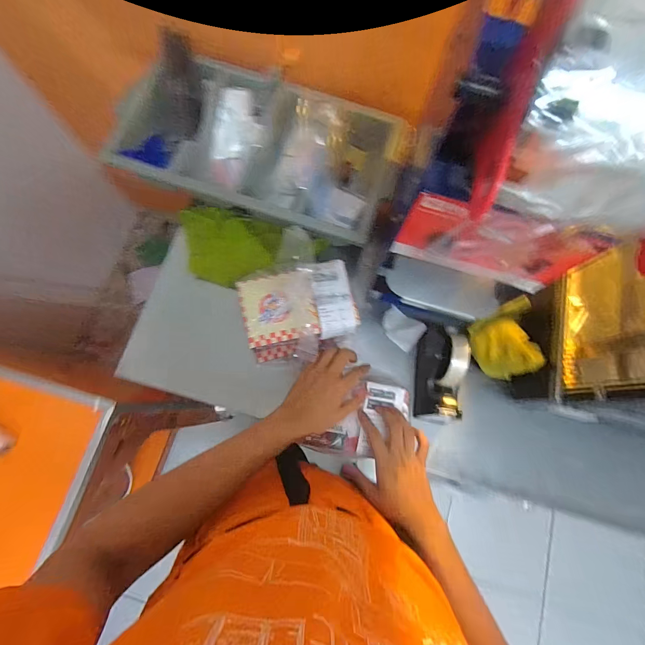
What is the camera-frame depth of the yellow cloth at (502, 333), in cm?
58.2
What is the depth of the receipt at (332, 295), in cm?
53.2
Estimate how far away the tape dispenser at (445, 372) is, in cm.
57.3
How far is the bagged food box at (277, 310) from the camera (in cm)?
54.1
